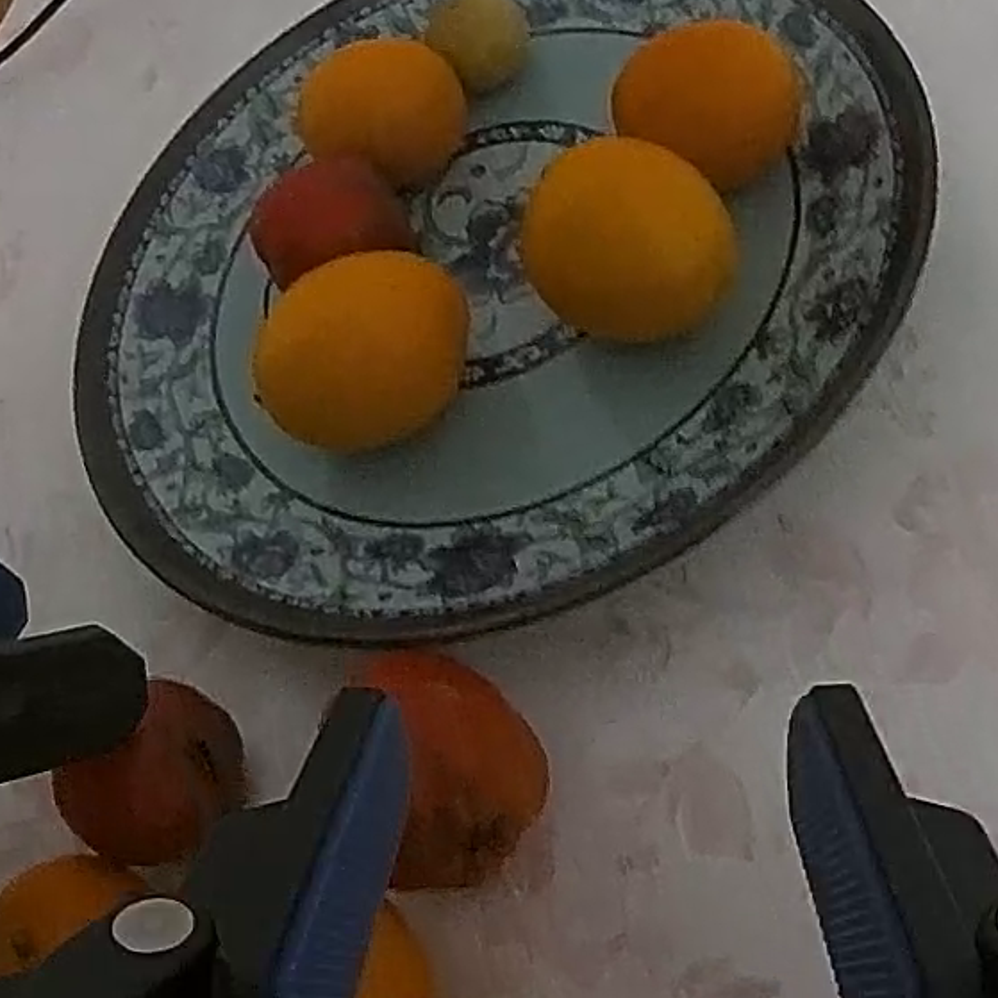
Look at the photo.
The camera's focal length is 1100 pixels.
<question>distance from camera to the red apple located at (318, 213), in cm?</question>
<answer>Roughly 19.4 centimeters</answer>
<question>Do you know how wide the yellow fruit located at (625, 229) is, in cm?</question>
<answer>Roughly 3.5 centimeters</answer>
<question>Please tell me the depth of the blue patterned plate located at (577, 463) as seen from the camera. Give it in cm.</question>
<answer>Roughly 18.3 centimeters</answer>
